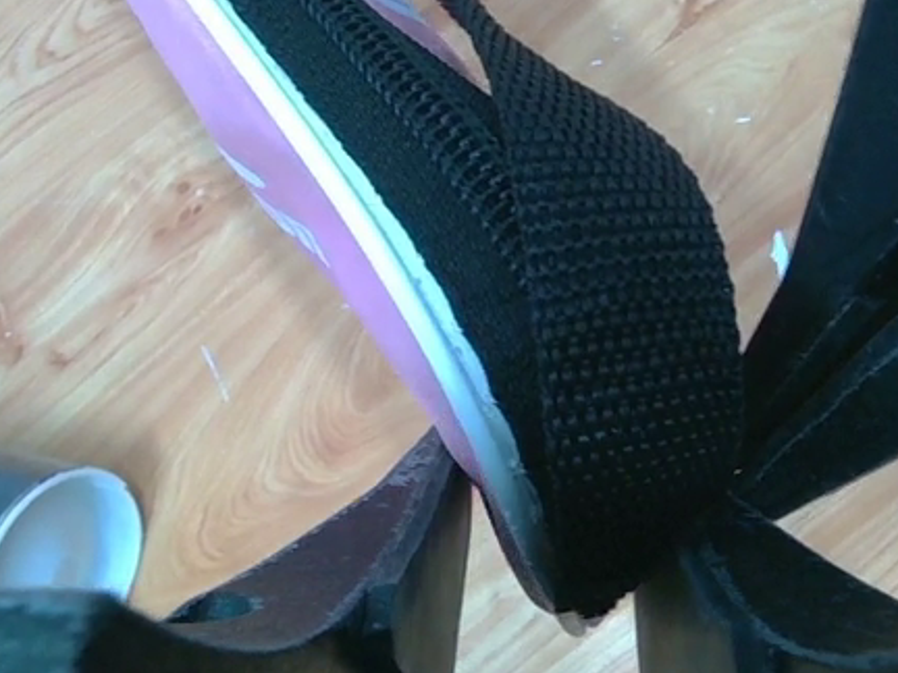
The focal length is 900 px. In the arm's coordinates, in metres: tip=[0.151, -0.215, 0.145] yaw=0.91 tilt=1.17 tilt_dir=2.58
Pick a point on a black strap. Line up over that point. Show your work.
Black strap: at (624, 279)
Where the gripper would land: (550, 433)
Offset right in the image ≈ 0.023 m
Offset up in the image ≈ 0.005 m
Image right, in the arm's axes = (cos(yaw), sin(yaw)) = (cos(0.91), sin(0.91)) = (0.614, 0.790)
Image up, in the arm's axes = (-sin(yaw), cos(yaw)) = (-0.790, 0.614)
Move = offset right × image right + offset up × image up = 0.023 × (0.614, 0.790) + 0.005 × (-0.790, 0.614) = (0.010, 0.021) m
Goal = tip + move = (0.151, -0.215) + (0.010, 0.021) = (0.161, -0.194) m
Distance to move = √(0.010² + 0.021²) = 0.023 m
Lined up before the move (within 0.02 m)? 0.023 ≥ 0.02, so no
